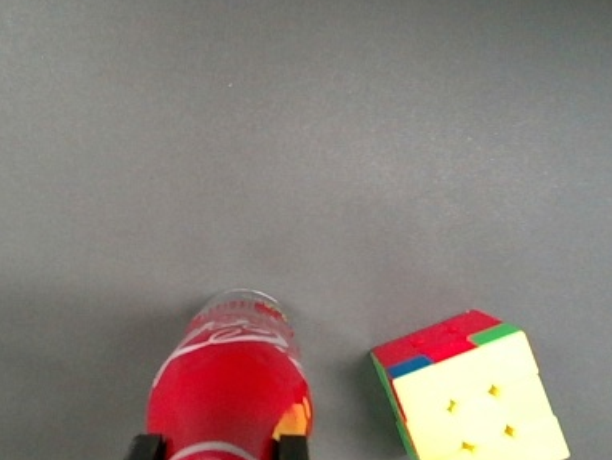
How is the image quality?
Slightly soft and grainy
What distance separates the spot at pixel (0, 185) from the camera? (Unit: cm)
It's roughly 28.1 centimeters from the lens.
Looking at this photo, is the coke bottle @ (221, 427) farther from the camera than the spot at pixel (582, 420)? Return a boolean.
false
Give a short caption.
A gripper is at a red-labelled bottle beside a puzzle cube on a plain grey surface.
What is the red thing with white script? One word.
Bottle
